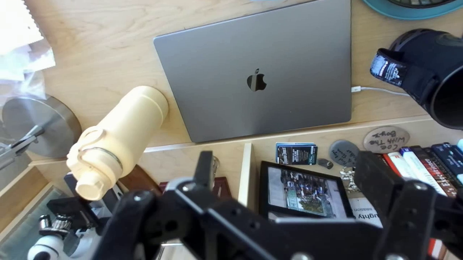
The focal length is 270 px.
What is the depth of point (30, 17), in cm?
48.3
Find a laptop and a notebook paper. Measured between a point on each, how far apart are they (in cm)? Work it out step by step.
Laptop: at (224, 79), depth: about 52.6 cm
Notebook paper: at (16, 30), depth: about 49.0 cm
Gap across the image: about 39.0 cm
Depth gap = 52.6 - 49.0 = 3.6 cm
Straight-line distance = sqrt(gap across the image^2 + depth gap^2) = sqrt(39.0^2 + 3.6^2) = 39.2 cm
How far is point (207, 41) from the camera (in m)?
0.488
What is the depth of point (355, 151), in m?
0.593
